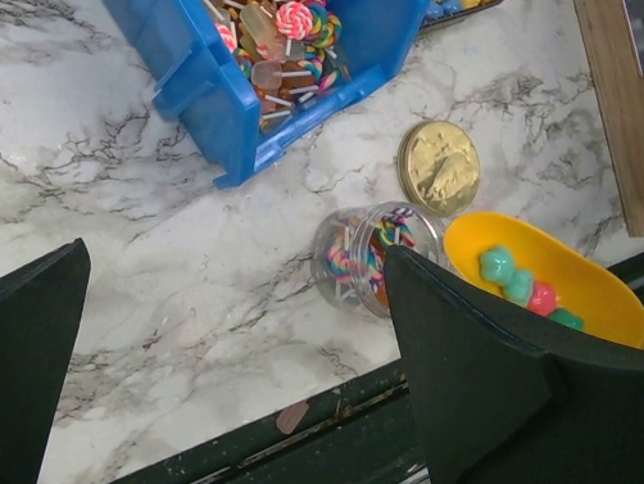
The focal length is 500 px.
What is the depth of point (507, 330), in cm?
8.4
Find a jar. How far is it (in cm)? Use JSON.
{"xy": [370, 257], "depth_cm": 34.1}
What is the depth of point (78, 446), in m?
0.30
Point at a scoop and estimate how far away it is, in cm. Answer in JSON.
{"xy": [543, 283], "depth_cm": 30.8}
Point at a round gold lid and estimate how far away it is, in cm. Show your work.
Position in the image: (439, 164)
Edges: (438, 120), (438, 216)
Size in pixels = 216 − 120 = 96 px
Physical size ≈ 8.3 cm
Depth = focal length × physical size ÷ size in pixels = 500 × 8.3 ÷ 96 = 43.2 cm
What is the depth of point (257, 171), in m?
0.31
